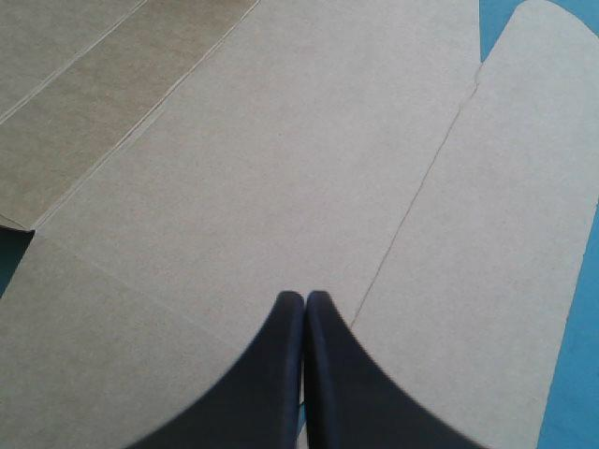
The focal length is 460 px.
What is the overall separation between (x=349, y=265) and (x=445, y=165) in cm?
10.0

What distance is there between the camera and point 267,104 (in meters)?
0.33

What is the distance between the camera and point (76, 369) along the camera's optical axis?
0.23 m

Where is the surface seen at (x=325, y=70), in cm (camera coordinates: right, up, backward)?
(2.0, 10.0, -35.0)

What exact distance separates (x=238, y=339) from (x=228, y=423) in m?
0.18

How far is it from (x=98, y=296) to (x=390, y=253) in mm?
165

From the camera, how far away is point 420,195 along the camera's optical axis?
29.3cm

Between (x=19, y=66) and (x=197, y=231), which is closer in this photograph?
(x=197, y=231)

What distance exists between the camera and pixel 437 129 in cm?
32.2

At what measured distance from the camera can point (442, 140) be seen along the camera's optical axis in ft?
1.04

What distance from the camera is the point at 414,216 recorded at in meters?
0.28

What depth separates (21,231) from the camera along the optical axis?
27.4 cm

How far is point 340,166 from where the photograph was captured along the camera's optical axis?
0.989 ft

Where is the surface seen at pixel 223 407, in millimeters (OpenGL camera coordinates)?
(-11, -30, -69)

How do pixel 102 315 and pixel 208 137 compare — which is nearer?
pixel 102 315

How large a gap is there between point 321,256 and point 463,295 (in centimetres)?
8.1

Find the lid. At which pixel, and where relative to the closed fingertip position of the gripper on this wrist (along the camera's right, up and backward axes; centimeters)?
[281, 167], offset (-1.3, 5.5, -17.8)

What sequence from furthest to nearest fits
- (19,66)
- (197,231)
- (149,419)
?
(19,66) > (197,231) > (149,419)
